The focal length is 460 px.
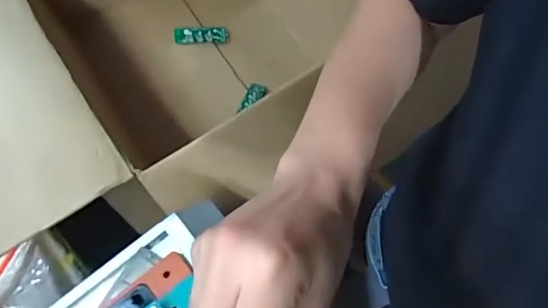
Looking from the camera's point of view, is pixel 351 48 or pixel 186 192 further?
pixel 186 192

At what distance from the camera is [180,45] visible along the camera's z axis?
0.920m

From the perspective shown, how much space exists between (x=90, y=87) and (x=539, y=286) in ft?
2.455

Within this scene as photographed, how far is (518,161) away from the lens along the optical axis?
0.829 ft

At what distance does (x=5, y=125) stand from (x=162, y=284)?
34.0 cm

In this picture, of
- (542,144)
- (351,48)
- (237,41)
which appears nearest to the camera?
(542,144)

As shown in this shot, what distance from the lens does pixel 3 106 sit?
25.50 inches

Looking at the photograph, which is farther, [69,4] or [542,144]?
[69,4]

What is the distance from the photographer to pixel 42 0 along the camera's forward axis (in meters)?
0.790

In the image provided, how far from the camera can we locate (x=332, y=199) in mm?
263

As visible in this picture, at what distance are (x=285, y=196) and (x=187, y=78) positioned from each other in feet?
2.290

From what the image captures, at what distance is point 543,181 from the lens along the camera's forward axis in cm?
24.4

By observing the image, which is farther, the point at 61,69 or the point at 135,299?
the point at 61,69

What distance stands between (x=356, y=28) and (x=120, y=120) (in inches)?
22.59

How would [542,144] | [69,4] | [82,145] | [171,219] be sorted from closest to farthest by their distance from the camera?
[542,144], [171,219], [82,145], [69,4]

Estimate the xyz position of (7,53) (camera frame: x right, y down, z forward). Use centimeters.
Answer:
(-36.8, -14.1, 67.4)

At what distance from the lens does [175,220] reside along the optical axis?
0.550 metres

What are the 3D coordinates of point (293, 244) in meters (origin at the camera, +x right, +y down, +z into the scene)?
(0.010, 0.042, 0.217)

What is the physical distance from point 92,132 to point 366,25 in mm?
412

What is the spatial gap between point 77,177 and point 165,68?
1.154 ft

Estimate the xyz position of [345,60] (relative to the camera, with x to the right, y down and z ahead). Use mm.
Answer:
(56, -72, 350)

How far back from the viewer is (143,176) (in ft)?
1.994

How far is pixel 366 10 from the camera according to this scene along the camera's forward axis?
378 mm
